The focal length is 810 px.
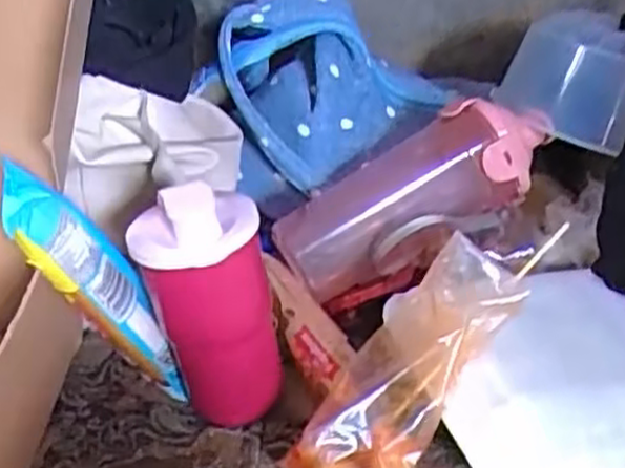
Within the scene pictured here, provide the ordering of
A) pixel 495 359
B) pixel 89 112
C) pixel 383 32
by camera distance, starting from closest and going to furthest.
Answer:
pixel 495 359 → pixel 89 112 → pixel 383 32

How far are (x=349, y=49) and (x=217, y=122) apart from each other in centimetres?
12.2

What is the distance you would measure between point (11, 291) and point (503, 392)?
310 millimetres

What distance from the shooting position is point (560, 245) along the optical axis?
22.52 inches

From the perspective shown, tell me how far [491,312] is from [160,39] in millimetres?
325

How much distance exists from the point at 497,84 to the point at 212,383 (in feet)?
1.091

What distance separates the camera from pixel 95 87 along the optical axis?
22.40 inches

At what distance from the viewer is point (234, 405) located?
0.609 meters

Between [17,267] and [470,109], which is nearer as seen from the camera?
[17,267]

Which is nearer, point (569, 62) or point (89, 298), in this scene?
point (89, 298)

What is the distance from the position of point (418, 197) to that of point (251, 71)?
0.195 m

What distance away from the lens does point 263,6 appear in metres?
0.674

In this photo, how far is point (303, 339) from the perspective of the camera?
520mm

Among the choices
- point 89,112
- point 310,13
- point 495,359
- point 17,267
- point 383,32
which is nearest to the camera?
point 495,359

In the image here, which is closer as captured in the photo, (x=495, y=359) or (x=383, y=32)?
(x=495, y=359)

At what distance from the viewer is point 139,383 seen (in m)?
0.531

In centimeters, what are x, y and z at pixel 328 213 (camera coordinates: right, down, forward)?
(1.2, -1.5, 58.9)

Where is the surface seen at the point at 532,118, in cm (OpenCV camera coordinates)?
(16.6, -8.8, 60.9)

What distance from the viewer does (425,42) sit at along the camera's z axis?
86.5 cm

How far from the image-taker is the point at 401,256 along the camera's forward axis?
58.1cm

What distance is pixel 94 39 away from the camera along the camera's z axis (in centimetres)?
67.1

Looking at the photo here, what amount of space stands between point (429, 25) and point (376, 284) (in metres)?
0.370

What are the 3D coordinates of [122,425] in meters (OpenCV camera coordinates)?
(-0.119, 0.120, 0.505)
